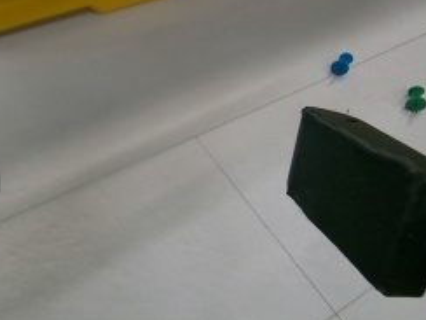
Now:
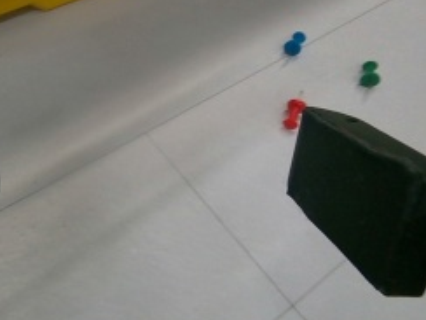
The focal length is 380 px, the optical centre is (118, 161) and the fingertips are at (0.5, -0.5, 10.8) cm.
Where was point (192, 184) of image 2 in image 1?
[239, 188]
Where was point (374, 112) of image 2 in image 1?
[419, 136]
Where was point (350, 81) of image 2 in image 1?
[395, 104]
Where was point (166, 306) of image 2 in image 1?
[212, 303]
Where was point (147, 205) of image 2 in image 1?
[194, 205]
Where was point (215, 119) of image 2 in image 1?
[263, 129]
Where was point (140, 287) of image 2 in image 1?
[187, 283]
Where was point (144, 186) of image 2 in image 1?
[191, 186]
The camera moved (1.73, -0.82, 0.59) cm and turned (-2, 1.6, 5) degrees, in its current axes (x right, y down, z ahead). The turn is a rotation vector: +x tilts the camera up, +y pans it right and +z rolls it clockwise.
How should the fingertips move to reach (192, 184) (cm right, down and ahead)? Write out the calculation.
In image 1: (239, 188)
Lens distortion: small
Corrected for the turn = (239, 188) rotated by (2, -1.6, -5) degrees = (229, 164)
Shift in x = 229 - 192 = 37 px
Pixels from centre = 229 - 118 = 111 px
Depth = (focal length * move right - pixels from centre * move ahead) / shift = (380 * 1.73 - 111 * 0.59) / 37 = (657.4 - 65.49) / 37 = 591.91 / 37 = 16.0 cm
Right of the camera = (x - centre x) * depth / focal length = (192 - 118) * 16.0 / 380 = 3.1 cm
Down from the camera = (y - centre y) * depth / focal length = (184 - 161) * 16.0 / 380 = 1.0 cm
From the fingertips = (right, down, depth) - fingertips = (3.1, 1.0, 16.0) - (0.5, -0.5, 10.8) = (2.6, 1.5, 5.2) cm
Is that point where the fingertips would close? no
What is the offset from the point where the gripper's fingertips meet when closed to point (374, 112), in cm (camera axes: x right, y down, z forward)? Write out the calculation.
In image 1: (419, 136)
Lens distortion: small
Corrected for the turn = (419, 136) rotated by (2, -1.6, -5) degrees = (399, 98)
Shift in x = 399 - 374 = 25 px
Pixels from centre = 399 - 118 = 281 px
Depth = (focal length * move right - pixels from centre * move ahead) / shift = (380 * 1.73 - 281 * 0.59) / 25 = (657.4 - 165.79) / 25 = 491.61 / 25 = 19.7 cm
Right of the camera = (x - centre x) * depth / focal length = (374 - 118) * 19.7 / 380 = 13.3 cm
Down from the camera = (y - centre y) * depth / focal length = (112 - 161) * 19.7 / 380 = -2.5 cm
From the fingertips = (right, down, depth) - fingertips = (13.3, -2.5, 19.7) - (0.5, -0.5, 10.8) = (12.8, -2.0, 8.9) cm
Is that point where the fingertips would close? no
